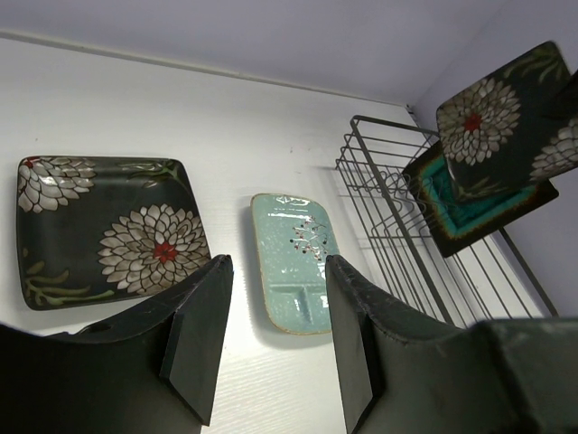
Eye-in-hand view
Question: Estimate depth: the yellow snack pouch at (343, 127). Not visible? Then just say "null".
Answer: null

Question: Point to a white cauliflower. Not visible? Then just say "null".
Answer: null

Question: With pixel (211, 13) as zero, what's the depth of pixel (551, 25)?
Answer: 0.113 m

Question: Is a rack in the frame? (Y/N)
Answer: Y

Question: What distance is the mint plate from the camera at? Not visible? Then just say "null".
Answer: 0.508 m

